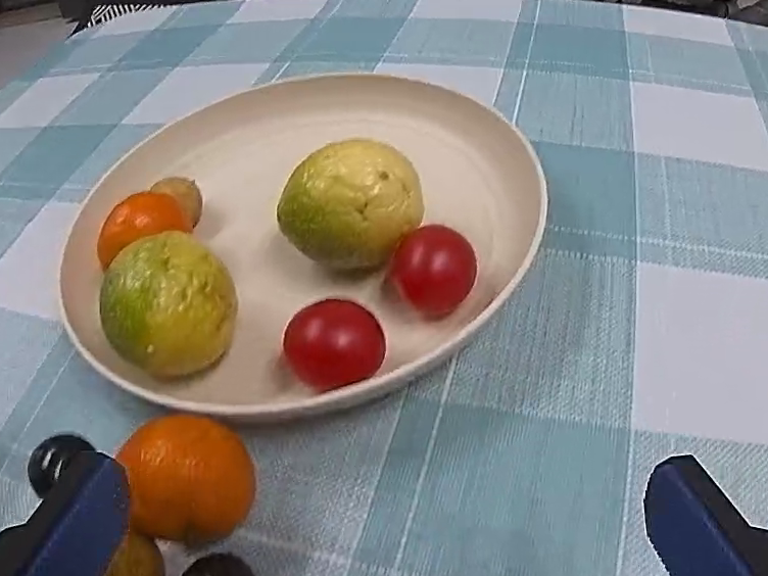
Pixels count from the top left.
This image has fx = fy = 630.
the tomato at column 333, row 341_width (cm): 3.1
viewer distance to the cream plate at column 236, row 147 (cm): 30.5
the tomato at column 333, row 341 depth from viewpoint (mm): 185
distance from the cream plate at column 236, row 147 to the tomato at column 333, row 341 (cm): 16.0
